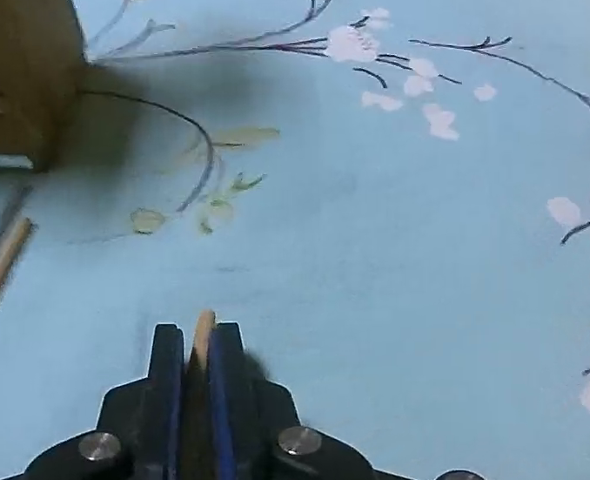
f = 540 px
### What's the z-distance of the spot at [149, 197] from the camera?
16.1 cm

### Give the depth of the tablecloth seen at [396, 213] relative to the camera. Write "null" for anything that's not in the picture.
15.3 cm

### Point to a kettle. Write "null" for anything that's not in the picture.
null

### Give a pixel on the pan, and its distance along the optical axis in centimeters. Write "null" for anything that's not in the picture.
null

